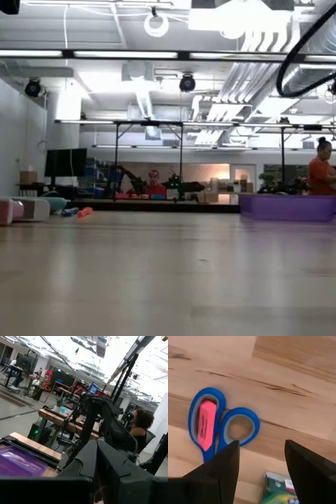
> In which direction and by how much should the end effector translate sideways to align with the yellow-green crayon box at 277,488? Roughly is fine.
1 in right
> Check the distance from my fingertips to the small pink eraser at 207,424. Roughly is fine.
about 3 in
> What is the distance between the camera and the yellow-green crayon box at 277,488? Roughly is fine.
about 7 in
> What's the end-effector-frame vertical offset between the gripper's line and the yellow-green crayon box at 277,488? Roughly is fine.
3 in down
